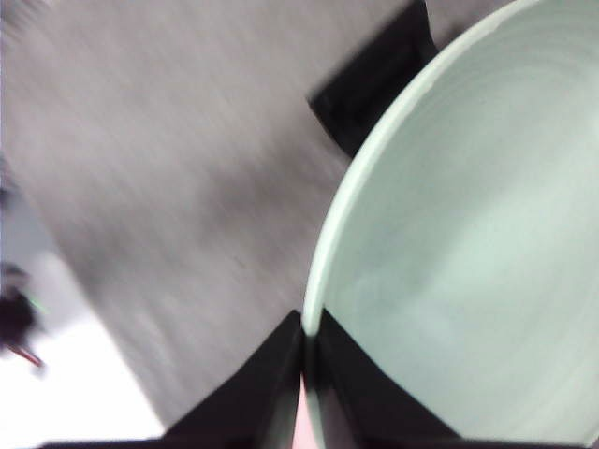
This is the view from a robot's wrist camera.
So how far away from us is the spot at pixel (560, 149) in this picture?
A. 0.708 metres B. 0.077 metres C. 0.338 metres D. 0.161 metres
D
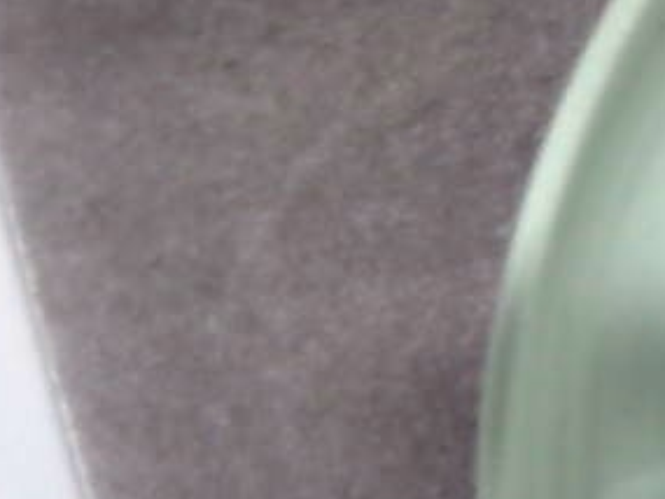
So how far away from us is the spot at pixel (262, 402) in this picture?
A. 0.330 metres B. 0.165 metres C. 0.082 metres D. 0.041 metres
B
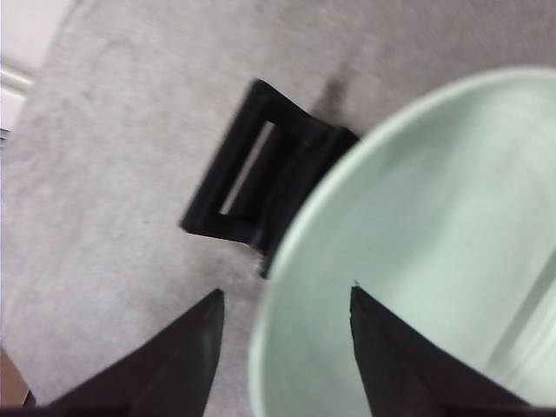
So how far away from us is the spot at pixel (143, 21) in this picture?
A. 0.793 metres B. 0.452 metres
B
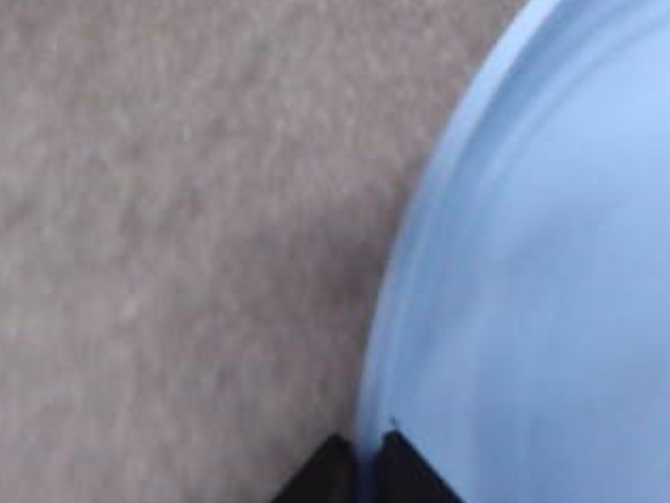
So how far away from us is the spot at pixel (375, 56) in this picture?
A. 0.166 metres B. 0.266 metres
A
